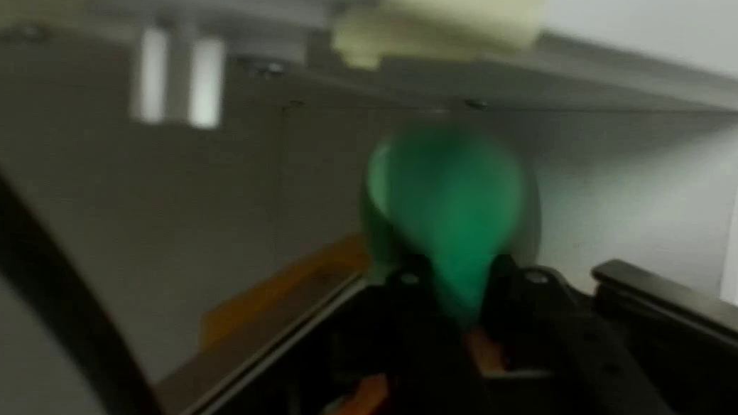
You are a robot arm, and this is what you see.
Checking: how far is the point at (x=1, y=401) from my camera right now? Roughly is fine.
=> Around 0.28 metres
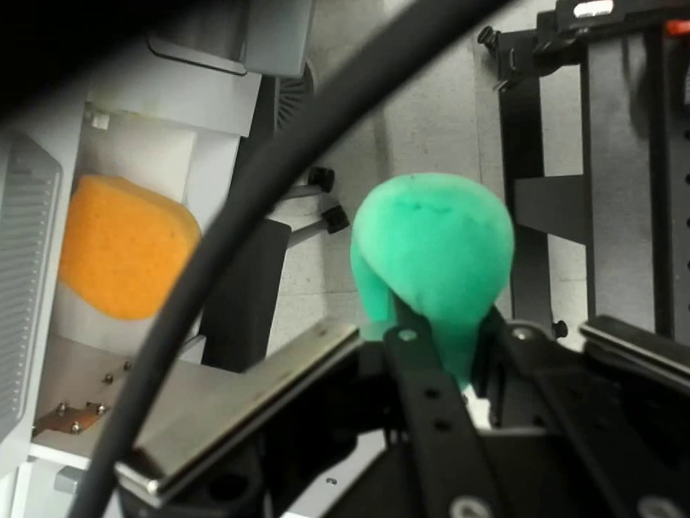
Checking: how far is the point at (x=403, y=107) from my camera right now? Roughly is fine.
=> Around 1.08 metres
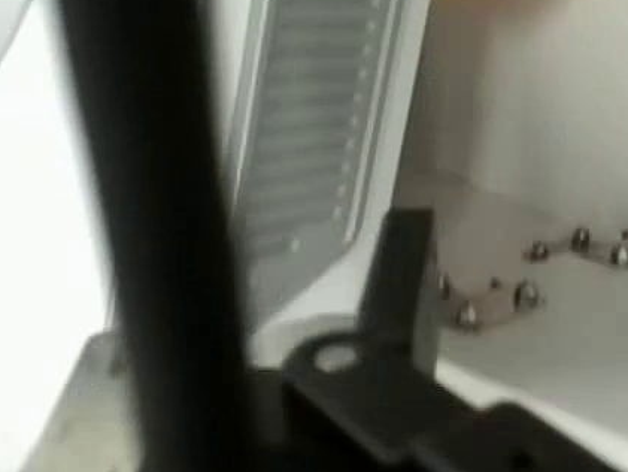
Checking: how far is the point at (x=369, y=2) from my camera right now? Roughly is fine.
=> Around 0.23 metres
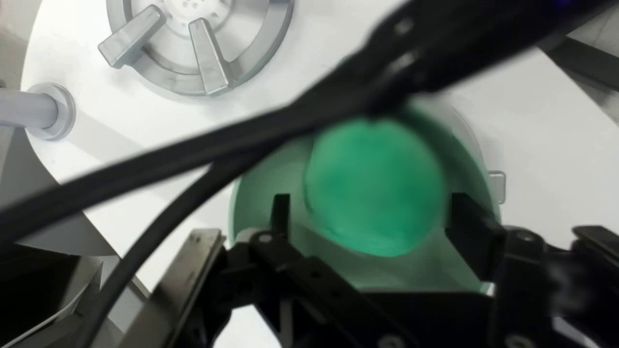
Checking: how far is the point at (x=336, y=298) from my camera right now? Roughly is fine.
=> Around 0.08 metres
